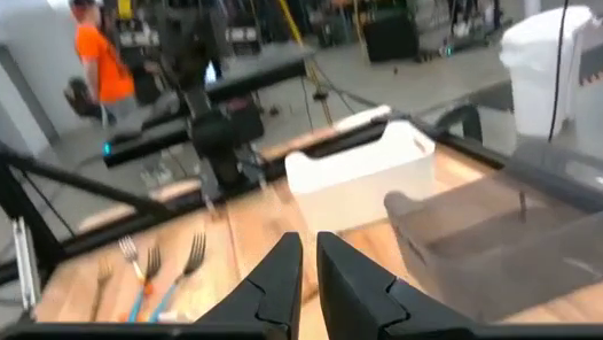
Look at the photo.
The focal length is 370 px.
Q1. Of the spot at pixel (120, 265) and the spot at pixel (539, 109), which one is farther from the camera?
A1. the spot at pixel (539, 109)

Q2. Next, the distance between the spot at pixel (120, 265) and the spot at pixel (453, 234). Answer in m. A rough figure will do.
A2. 0.5m

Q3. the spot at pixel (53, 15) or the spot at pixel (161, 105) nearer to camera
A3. the spot at pixel (161, 105)

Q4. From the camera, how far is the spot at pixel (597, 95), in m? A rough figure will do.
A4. 2.5m

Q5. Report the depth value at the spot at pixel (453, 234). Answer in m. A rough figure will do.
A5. 0.4m

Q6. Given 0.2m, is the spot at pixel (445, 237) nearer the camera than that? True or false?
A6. false

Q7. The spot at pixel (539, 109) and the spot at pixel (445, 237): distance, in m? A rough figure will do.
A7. 2.1m

